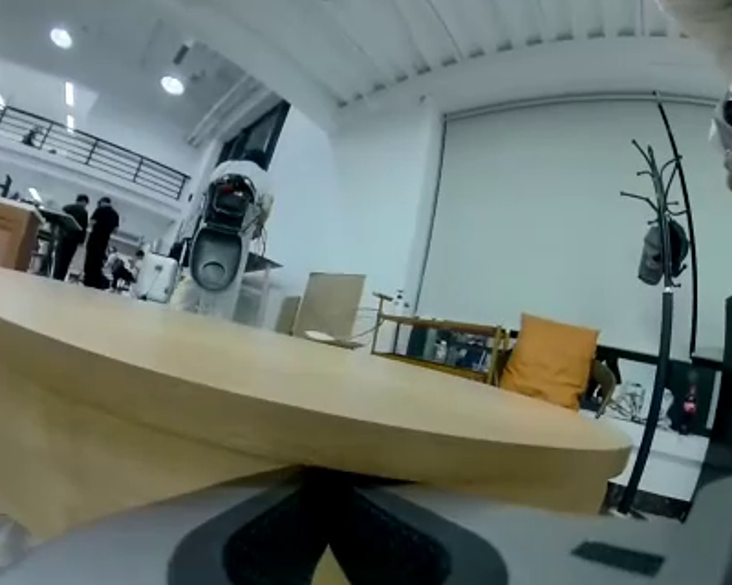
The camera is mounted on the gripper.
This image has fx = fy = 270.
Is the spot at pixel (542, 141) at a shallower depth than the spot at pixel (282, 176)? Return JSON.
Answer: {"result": true}
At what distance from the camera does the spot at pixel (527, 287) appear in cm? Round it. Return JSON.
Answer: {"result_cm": 173}
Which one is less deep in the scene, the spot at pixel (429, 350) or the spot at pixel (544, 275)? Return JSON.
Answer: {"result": "spot at pixel (544, 275)"}
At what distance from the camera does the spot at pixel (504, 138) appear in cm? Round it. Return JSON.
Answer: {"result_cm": 206}
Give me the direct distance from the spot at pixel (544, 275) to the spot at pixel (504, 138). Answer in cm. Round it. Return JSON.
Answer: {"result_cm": 118}
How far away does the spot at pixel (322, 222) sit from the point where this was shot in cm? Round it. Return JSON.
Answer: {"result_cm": 265}
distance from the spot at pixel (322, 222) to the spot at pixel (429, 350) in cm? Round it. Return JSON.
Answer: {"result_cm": 154}
